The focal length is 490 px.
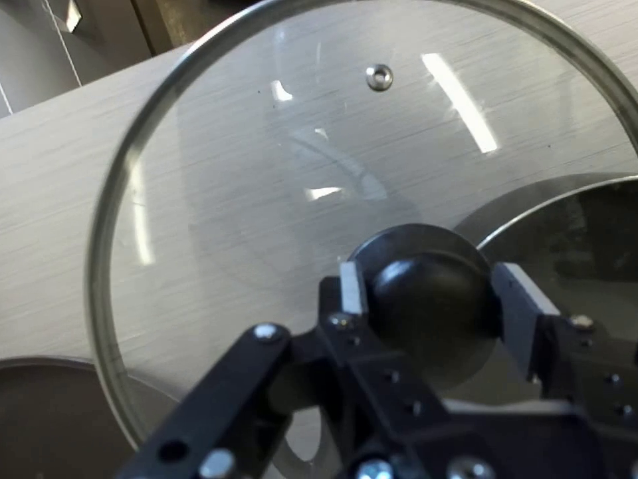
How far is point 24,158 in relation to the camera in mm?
371

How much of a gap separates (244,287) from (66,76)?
28.98 inches

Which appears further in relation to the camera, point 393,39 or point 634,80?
point 634,80

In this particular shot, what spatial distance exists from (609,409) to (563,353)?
0.081 ft

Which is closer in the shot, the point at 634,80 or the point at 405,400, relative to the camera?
the point at 405,400

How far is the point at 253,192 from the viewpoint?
8.22 inches

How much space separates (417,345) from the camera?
156mm

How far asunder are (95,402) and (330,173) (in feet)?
0.924

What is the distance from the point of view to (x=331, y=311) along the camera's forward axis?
0.134m

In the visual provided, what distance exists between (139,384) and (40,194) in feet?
0.749

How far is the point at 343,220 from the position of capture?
0.692 ft

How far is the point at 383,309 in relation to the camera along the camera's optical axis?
156mm

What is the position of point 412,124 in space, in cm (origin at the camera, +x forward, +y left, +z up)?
(20.7, -4.0, 4.9)

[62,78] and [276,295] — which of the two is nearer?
[276,295]

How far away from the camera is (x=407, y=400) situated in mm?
89

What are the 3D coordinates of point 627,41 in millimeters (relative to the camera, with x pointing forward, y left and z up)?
(318, -206, 132)

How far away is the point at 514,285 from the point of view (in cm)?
14.8

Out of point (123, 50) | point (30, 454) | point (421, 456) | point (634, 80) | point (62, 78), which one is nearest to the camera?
point (421, 456)

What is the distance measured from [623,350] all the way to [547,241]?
0.107 metres

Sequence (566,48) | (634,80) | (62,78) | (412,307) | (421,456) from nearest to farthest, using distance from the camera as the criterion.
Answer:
(421,456) < (412,307) < (566,48) < (634,80) < (62,78)

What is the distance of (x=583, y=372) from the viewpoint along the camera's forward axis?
97 millimetres

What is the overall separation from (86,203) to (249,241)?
0.696 feet

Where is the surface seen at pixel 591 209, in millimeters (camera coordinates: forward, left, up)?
(208, -119, 13)
